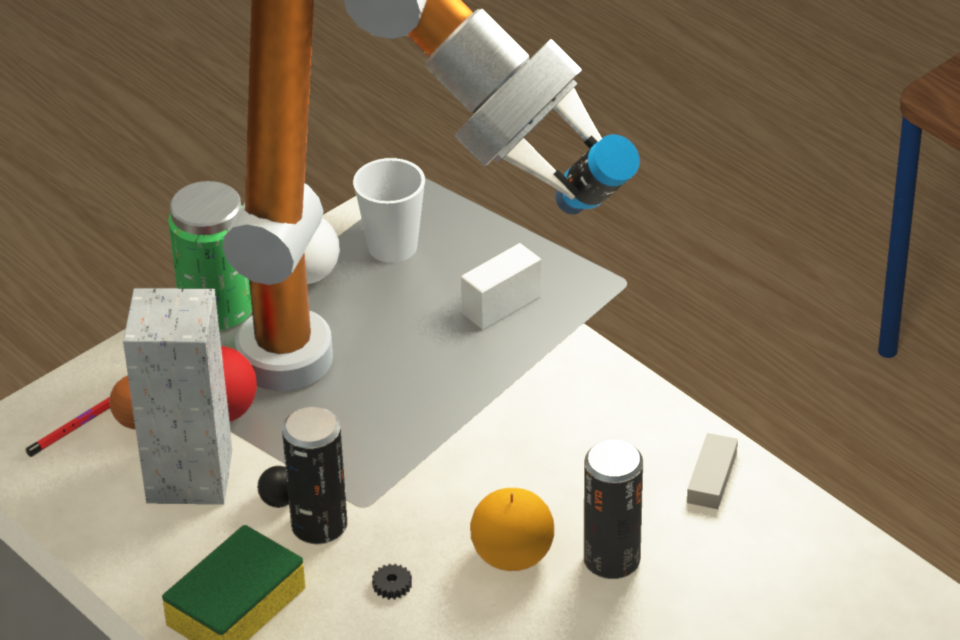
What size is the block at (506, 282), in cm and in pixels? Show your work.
Real size ≈ 9.2 cm
Endpoints: (462, 308), (540, 263)
Size in the image = √((540 - 462)² + (308 - 263)²) = 90 px
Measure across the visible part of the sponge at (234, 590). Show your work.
Real size ≈ 8.2 cm
Endpoints: (205, 557), (263, 624)
Size in the image = √((263 - 205)² + (624 - 557)²) = 89 px
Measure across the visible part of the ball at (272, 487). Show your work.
Real size ≈ 3.7 cm
Endpoints: (270, 467), (274, 506)
Size in the image = √((274 - 270)² + (506 - 467)²) = 39 px
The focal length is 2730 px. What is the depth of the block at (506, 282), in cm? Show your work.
Depth = focal length · real size / size in the image = 2730 · 9.2 / 90 = 279.1 cm
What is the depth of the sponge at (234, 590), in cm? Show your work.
Depth = focal length · real size / size in the image = 2730 · 8.2 / 89 = 251.5 cm
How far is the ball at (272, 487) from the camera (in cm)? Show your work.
Depth = focal length · real size / size in the image = 2730 · 3.7 / 39 = 259.0 cm
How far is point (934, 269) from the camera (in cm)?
408.9
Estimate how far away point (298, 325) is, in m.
2.675
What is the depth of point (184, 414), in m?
2.508
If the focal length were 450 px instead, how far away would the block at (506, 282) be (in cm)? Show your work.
Depth = focal length · real size / size in the image = 450 · 9.2 / 90 = 46.0 cm
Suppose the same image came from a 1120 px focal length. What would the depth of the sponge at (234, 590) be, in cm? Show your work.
Depth = focal length · real size / size in the image = 1120 · 8.2 / 89 = 103.2 cm
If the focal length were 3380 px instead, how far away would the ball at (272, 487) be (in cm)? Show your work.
Depth = focal length · real size / size in the image = 3380 · 3.7 / 39 = 320.7 cm
